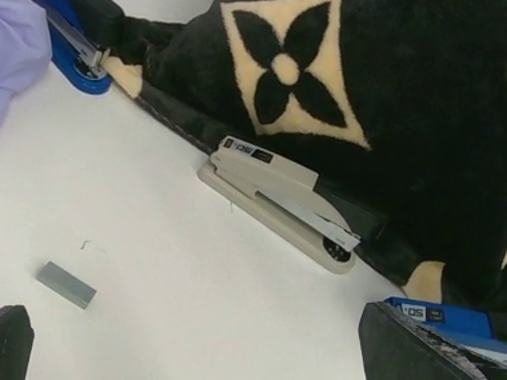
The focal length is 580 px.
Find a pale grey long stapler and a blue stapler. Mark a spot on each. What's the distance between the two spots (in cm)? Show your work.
Pale grey long stapler: pixel (266, 183), depth ≈ 46.0 cm
Blue stapler: pixel (86, 15), depth ≈ 43.7 cm
Offset in the image plane ≈ 18.7 cm
Depth offset = 46.0 - 43.7 = 2.3 cm
Distance = sqrt(offset in the image plane^2 + depth offset^2) = sqrt(18.7^2 + 2.3^2) = 18.8 cm
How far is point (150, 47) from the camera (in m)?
0.500
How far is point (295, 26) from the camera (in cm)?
43.5
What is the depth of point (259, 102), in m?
0.464
